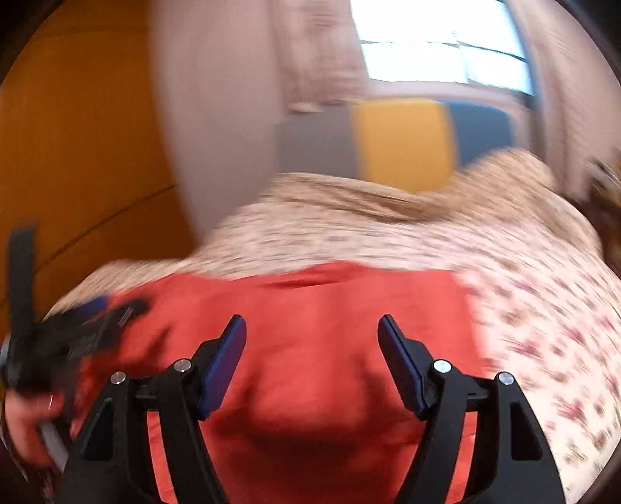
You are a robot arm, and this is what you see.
hey which is further back, the spot at pixel (169, 166) or the spot at pixel (287, 226) Answer: The spot at pixel (169, 166)
At what distance from the camera does the spot at pixel (129, 128) appear? Answer: About 101.1 centimeters
Estimate the camera's range to the spot at pixel (207, 397). Answer: About 6.5 centimeters
How far from the camera would you say the spot at pixel (283, 397) is? Answer: About 14.0 centimeters
